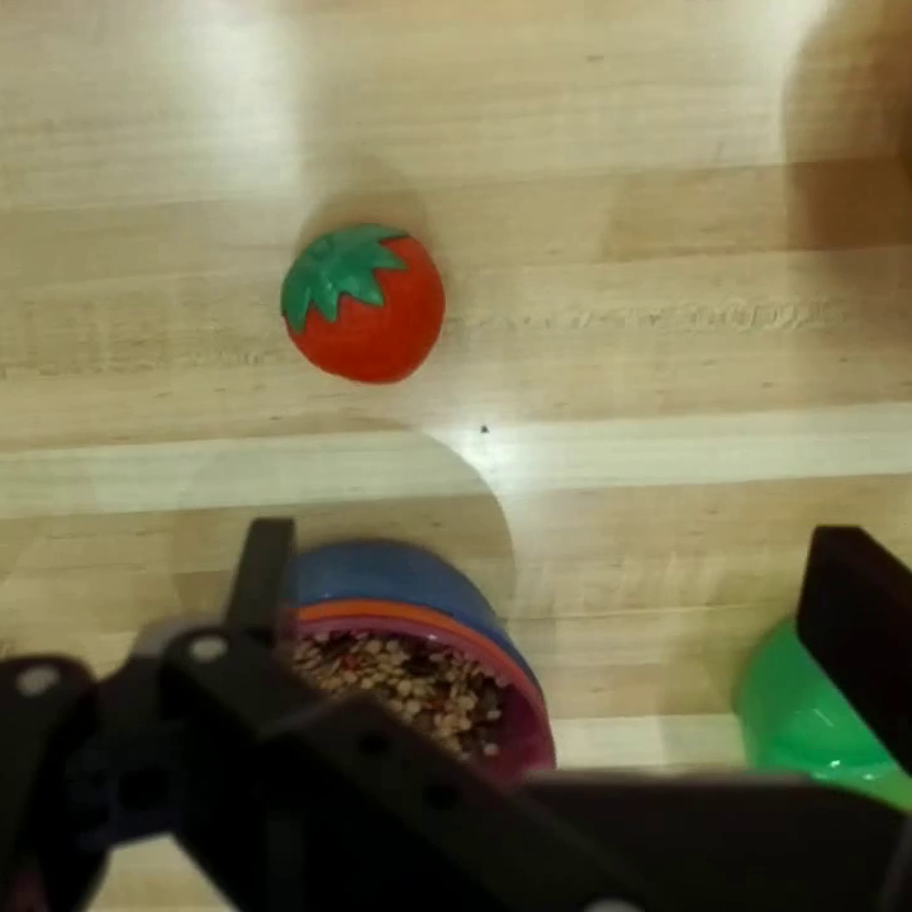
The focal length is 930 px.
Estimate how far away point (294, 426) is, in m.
0.303
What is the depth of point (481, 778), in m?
0.086
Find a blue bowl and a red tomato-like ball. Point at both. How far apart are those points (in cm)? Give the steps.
Blue bowl: at (383, 571), depth ≈ 29.6 cm
Red tomato-like ball: at (383, 314), depth ≈ 23.7 cm
Offset in the image plane ≈ 7.3 cm
Depth offset = 29.6 - 23.7 = 5.9 cm
Straight-line distance = sqrt(offset in the image plane^2 + depth offset^2) = sqrt(7.3^2 + 5.9^2) = 9.4 cm
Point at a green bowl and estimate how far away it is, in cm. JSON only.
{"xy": [788, 697], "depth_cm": 31.6}
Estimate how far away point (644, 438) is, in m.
0.304
